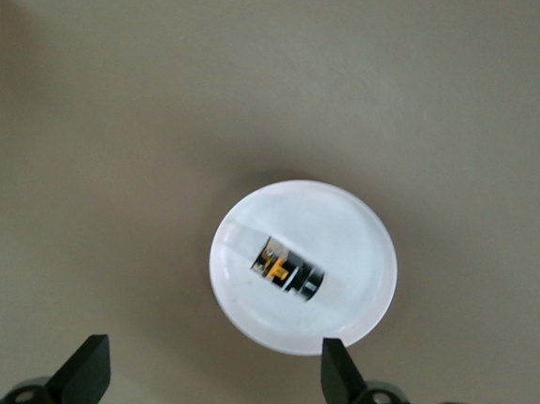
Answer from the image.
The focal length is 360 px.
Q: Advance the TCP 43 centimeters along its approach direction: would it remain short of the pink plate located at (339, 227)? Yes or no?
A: No
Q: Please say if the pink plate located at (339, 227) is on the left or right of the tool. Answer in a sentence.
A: The side of the gripper that the pink plate located at (339, 227) is on is the right.
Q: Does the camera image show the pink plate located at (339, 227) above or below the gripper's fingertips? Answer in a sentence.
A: The pink plate located at (339, 227) appears above the gripper's fingertips in the camera image.
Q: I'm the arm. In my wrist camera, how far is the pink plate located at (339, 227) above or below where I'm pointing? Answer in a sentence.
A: In the wrist camera image, the vertical offset of the pink plate located at (339, 227) from the gripper's pointing line is 2.5 centimeters up.
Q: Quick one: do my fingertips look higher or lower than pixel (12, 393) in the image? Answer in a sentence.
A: The fingertips are higher in the image.
